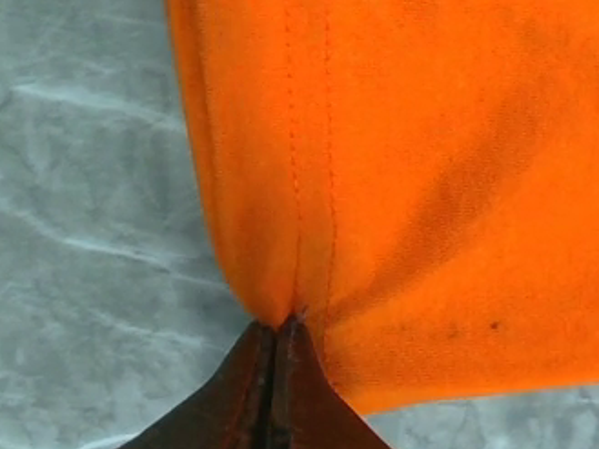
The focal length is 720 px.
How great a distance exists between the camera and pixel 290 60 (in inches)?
4.86

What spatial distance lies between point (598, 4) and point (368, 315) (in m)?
0.07

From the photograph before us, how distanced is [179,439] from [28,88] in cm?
7.4

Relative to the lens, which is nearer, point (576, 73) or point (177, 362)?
point (576, 73)

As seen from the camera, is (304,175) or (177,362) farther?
(177,362)

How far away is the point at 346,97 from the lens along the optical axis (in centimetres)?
12.7

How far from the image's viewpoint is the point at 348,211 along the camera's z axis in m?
0.14

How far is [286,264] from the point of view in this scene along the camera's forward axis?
0.453ft

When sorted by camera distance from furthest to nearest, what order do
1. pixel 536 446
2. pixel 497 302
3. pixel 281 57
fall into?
pixel 536 446 > pixel 497 302 > pixel 281 57

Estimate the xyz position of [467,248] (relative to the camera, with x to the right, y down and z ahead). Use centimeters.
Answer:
(3.3, 0.5, 14.0)

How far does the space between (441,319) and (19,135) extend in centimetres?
8.9

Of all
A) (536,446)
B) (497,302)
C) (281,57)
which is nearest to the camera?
(281,57)

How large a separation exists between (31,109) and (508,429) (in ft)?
0.41

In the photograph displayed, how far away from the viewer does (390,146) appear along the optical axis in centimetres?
13.1

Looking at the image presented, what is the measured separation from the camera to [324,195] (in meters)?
0.13

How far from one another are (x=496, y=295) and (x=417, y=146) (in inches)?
1.44

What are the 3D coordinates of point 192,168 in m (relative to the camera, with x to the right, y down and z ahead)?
(-0.020, -0.011, 0.136)

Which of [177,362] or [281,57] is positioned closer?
[281,57]

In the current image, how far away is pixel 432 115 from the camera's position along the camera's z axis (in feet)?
0.42

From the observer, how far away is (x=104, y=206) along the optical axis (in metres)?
0.14

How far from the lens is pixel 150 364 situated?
6.03 inches

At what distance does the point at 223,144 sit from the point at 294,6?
2.7cm

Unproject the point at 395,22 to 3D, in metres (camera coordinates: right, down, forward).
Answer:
(0.016, -0.034, 0.122)
